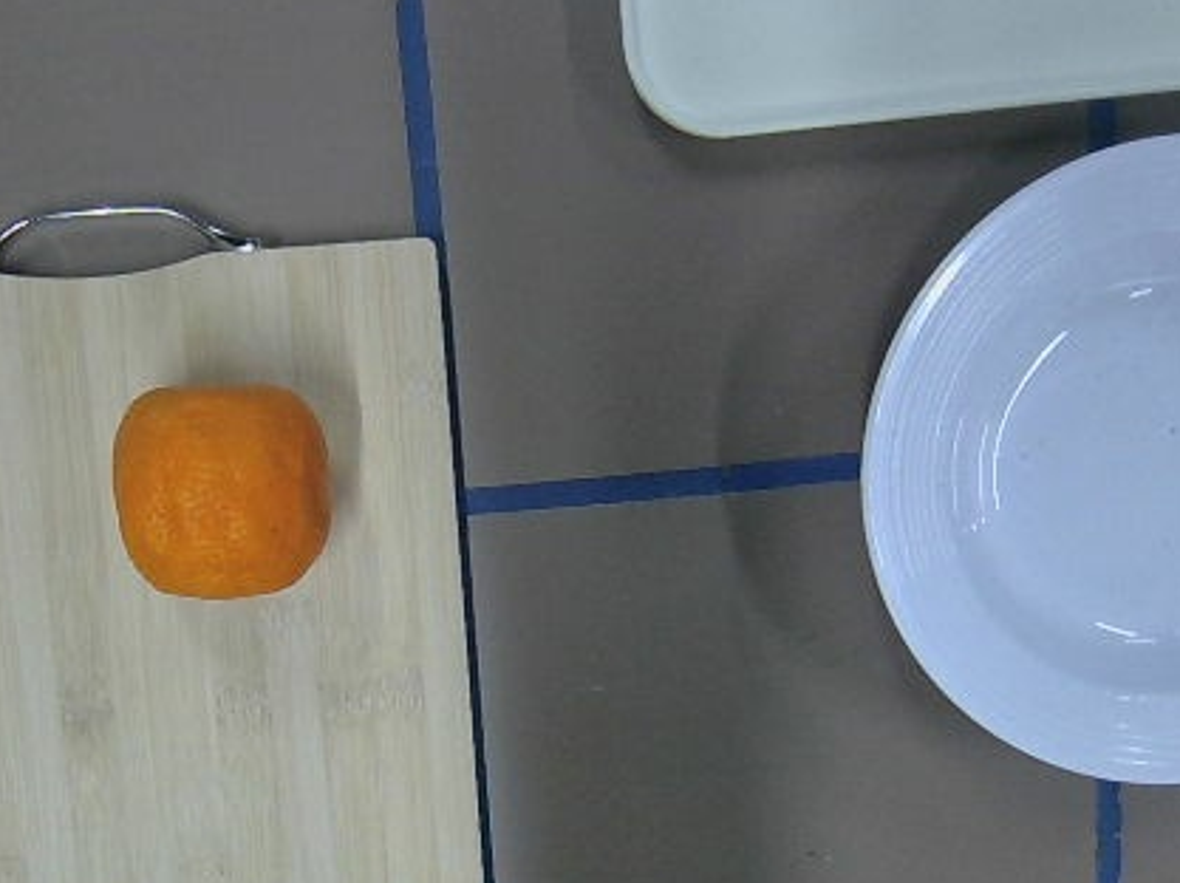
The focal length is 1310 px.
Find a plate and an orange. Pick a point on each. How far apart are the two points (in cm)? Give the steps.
Plate: at (1096, 457), depth ≈ 47.5 cm
Orange: at (222, 488), depth ≈ 40.2 cm
Difference in the image plane ≈ 30.5 cm
Depth difference = 47.5 - 40.2 = 7.3 cm
Distance = √(difference in the image plane² + depth difference²) = √(30.5² + 7.3²) = 31.4 cm
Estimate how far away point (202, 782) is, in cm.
48.4
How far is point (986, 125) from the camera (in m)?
0.46
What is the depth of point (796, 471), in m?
0.48
